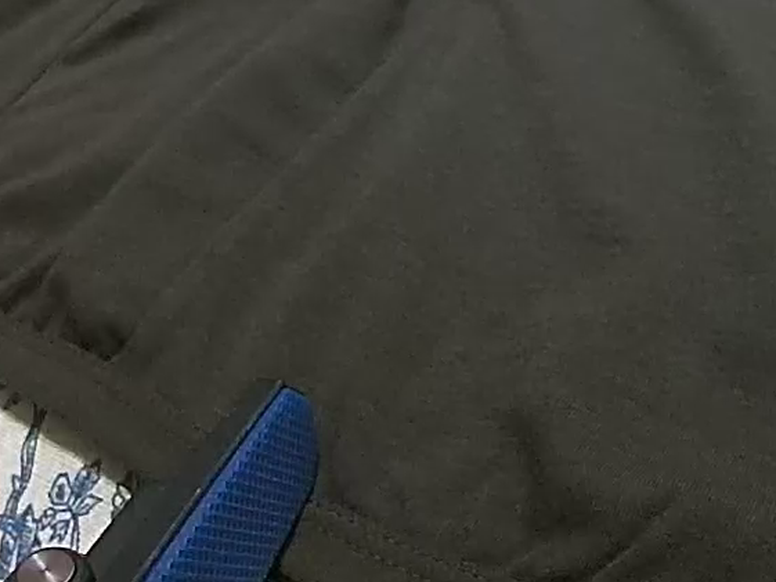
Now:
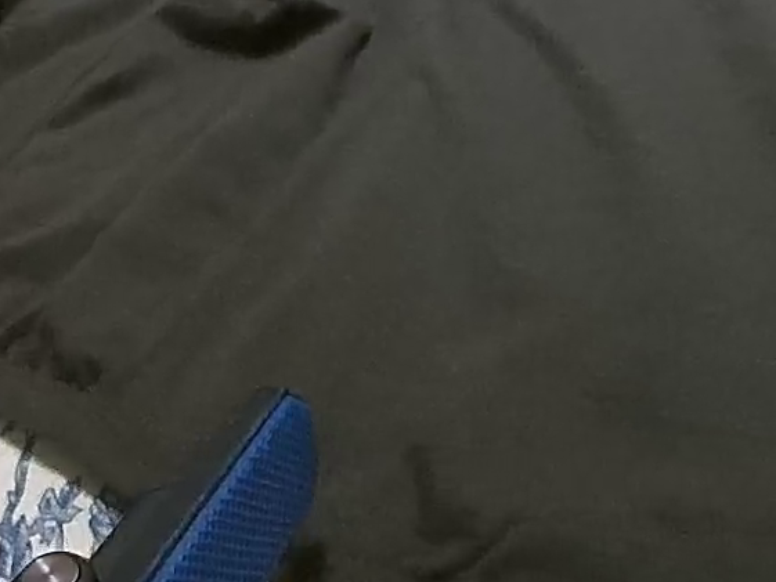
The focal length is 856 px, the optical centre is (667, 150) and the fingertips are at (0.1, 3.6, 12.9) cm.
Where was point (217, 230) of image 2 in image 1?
[257, 171]
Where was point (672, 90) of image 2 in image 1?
[772, 22]
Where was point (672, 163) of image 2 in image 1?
out of view
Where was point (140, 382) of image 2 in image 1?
[169, 347]
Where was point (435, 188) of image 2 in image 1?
[512, 121]
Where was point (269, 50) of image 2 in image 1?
out of view
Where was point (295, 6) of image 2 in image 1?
out of view
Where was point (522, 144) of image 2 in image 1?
[609, 74]
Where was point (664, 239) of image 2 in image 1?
out of view
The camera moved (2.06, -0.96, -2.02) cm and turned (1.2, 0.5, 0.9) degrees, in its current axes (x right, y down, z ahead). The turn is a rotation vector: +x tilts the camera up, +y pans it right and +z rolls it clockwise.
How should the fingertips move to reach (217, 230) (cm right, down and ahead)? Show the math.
Match in image 1: (257, 171)
Lens distortion: too large to triangulate
Depth: about 16.9 cm
Right of the camera: about -9.9 cm
Down from the camera: about 1.8 cm
From the fingertips = (right, down, depth) - fingertips = (-9.9, 1.8, 16.9) - (0.1, 3.6, 12.9) = (-10.0, -1.8, 4.0) cm
Between the fingers? no
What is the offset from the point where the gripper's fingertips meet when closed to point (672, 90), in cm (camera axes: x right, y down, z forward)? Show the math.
Match in image 1: (772, 22)
Lens distortion: small
With the camera's turn undone = (772, 22) rotated by (-1.2, -0.5, -0.9) degrees = (762, 39)
Parallax in x = 762 - 672 = 90 px
Pixels from centre = 762 - 667 = 95 px
Depth = (focal length * move right - pixels from centre * move ahead) / parallax = (856 * 2.06 - 95 * (-2.02)) / 90 = (1763.36 - (-191.9)) / 90 = 1955.26 / 90 = 21.7 cm
Right of the camera = (x - centre x) * depth / focal length = (672 - 667) * 21.7 / 856 = 0.1 cm
Down from the camera = (y - centre y) * depth / focal length = (90 - 150) * 21.7 / 856 = -1.5 cm
From the fingertips = (right, down, depth) - fingertips = (0.1, -1.5, 21.7) - (0.1, 3.6, 12.9) = (0.0, -5.1, 8.8) cm
Between the fingers? no
